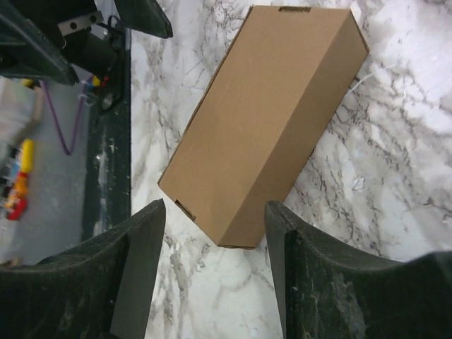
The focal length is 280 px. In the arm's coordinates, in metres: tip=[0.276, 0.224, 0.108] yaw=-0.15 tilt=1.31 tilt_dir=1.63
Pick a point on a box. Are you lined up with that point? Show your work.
Box: pixel (286, 72)
Spot straight below the gripper: (291, 226)
Offset right in the image: about 0.032 m
Offset up in the image: about 0.098 m
Image right, in the arm's axes = (cos(yaw), sin(yaw)) = (cos(-0.15), sin(-0.15)) = (0.989, -0.149)
Image up, in the arm's axes = (-sin(yaw), cos(yaw)) = (0.149, 0.989)
Move = offset right * image right + offset up * image up = 0.032 * (0.989, -0.149) + 0.098 * (0.149, 0.989) = (0.046, 0.092) m
Target = tip + move = (0.276, 0.224) + (0.046, 0.092) = (0.322, 0.316) m
Length of the move = sqrt(0.046^2 + 0.092^2) = 0.103 m
Lined up (within 0.02 m)? 0.103 >= 0.02, so no
